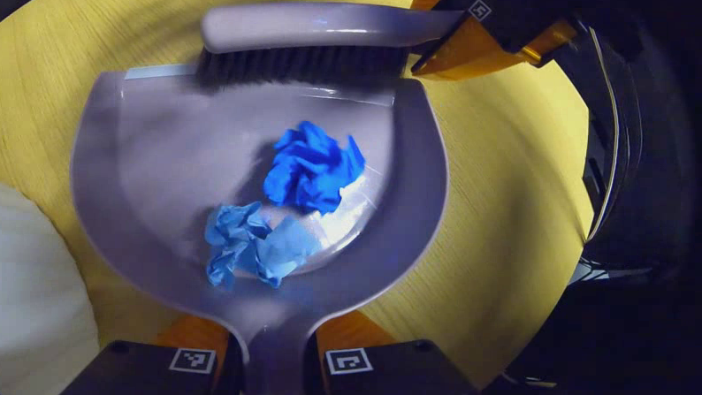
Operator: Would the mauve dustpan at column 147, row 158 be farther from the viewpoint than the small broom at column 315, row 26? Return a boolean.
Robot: True
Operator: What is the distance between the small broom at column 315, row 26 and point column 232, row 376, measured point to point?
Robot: Straight line: 15.8 cm.
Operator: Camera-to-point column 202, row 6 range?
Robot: It's 15.8 cm away.
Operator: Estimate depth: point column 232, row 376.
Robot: Close to 7.1 cm.
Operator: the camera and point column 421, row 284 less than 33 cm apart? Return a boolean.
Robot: True
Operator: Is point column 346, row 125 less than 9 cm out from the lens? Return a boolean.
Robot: False
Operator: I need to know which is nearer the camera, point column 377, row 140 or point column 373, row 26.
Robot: Point column 373, row 26, I think.
